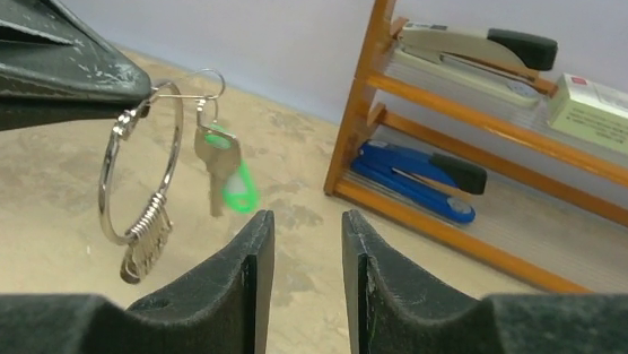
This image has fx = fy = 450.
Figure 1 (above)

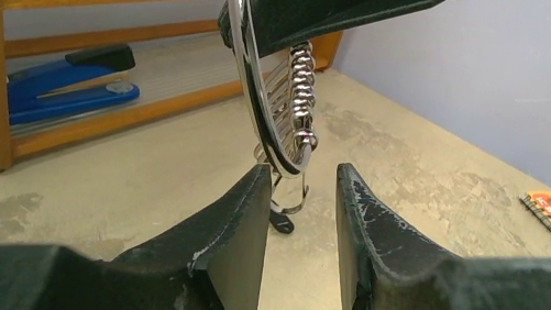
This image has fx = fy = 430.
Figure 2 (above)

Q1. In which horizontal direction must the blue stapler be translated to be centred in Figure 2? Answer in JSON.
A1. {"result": "right"}

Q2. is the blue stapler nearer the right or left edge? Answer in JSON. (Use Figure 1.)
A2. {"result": "right"}

